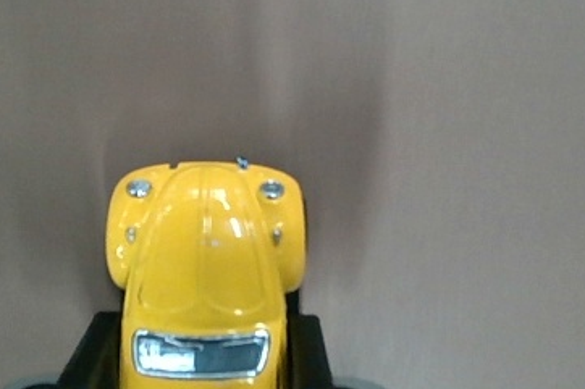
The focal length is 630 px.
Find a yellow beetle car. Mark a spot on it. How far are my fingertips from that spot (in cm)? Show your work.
Where the fingertips would meet: pixel (210, 349), depth: about 16.4 cm
Yellow beetle car: pixel (206, 236), depth: about 13.4 cm
Forward = object depth - fingertip depth = 13.4 - 16.4 = -3.0 cm
Right of the fingertips: about 0.1 cm
Down from the fingertips: about -3.5 cm
Distance = sqrt(forward^2 + right^2 + down^2) = sqrt((-3.0)^2 + 0.1^2 + (-3.5)^2) = 4.6 cm
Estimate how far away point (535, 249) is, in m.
0.16
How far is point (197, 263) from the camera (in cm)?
13.2
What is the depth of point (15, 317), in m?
0.16
